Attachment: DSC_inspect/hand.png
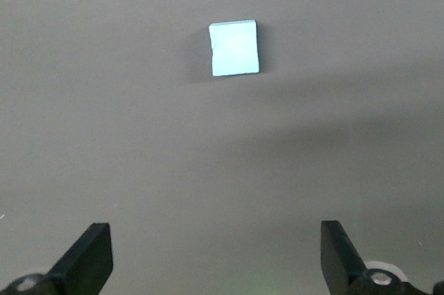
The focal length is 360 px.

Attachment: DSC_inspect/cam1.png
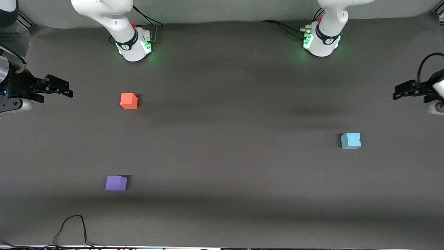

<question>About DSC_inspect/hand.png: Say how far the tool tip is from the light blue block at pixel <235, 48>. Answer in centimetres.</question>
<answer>32.1 cm</answer>
